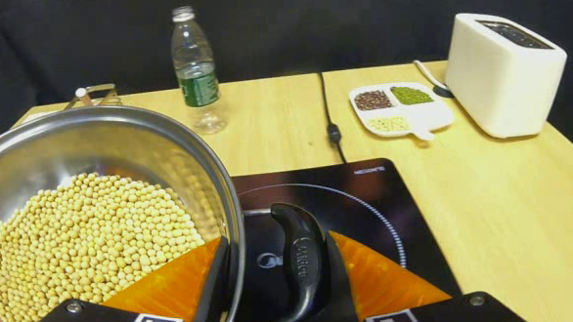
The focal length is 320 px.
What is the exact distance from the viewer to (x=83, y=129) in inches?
9.80

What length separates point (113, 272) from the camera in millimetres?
200

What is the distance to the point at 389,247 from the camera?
279 mm

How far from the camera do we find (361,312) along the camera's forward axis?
91mm

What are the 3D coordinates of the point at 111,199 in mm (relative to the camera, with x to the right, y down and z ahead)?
(-154, 46, 249)

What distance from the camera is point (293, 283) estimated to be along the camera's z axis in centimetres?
13.2

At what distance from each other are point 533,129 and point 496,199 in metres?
0.17

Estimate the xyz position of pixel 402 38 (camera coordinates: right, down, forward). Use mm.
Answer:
(289, -325, 669)

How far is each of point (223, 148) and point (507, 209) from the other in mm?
429

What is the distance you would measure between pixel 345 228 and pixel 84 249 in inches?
9.52

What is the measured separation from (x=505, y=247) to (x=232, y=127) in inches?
18.54

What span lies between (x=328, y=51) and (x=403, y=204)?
0.50 metres

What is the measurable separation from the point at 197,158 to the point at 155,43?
580 millimetres

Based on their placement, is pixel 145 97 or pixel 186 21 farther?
pixel 145 97

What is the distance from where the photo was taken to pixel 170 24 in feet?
1.98

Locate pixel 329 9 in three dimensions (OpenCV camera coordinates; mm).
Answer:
(100, -375, 609)

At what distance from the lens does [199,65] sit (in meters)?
0.45

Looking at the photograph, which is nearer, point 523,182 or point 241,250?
point 241,250

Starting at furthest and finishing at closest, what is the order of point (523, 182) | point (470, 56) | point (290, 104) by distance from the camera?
point (290, 104), point (470, 56), point (523, 182)

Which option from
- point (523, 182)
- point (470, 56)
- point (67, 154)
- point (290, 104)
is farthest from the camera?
point (290, 104)

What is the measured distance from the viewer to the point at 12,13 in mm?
525

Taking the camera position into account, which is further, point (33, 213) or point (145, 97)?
point (145, 97)

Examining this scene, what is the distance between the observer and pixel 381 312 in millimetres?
89
